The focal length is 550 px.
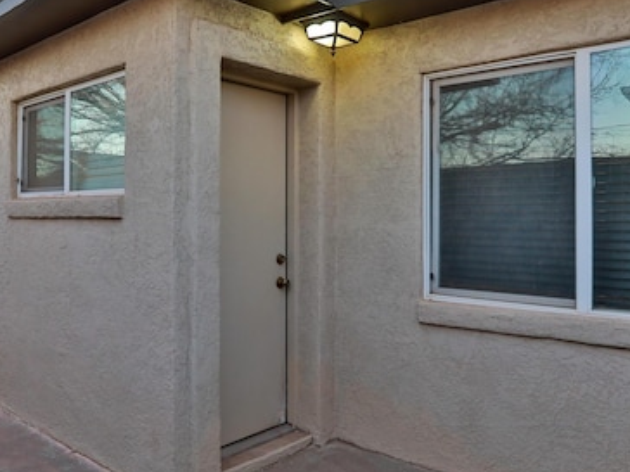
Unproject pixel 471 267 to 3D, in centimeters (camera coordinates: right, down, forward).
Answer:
(97, 19, 347)

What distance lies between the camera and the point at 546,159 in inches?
125

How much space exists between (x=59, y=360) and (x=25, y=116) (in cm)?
202

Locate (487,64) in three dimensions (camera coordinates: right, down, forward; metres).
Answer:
(1.03, -1.02, 3.29)

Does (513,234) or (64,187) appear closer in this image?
(513,234)

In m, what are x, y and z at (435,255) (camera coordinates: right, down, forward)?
(0.77, 0.12, 3.58)

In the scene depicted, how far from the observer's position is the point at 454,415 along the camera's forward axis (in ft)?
11.2

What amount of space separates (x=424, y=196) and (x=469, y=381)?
115cm

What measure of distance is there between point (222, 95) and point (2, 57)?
2.30 meters

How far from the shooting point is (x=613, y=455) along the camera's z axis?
9.56ft

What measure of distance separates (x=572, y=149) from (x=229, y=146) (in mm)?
2038

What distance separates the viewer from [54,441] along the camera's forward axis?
13.0 feet

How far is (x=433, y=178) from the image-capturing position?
11.7ft

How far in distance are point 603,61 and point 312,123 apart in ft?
5.89

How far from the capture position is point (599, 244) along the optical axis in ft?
9.87

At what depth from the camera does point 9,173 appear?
4465 millimetres

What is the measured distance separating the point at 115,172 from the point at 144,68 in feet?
2.54

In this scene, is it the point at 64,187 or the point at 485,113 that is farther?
the point at 64,187

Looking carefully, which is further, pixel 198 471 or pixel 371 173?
pixel 371 173

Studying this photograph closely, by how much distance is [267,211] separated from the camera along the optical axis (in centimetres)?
386

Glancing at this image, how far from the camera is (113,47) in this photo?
11.2 ft
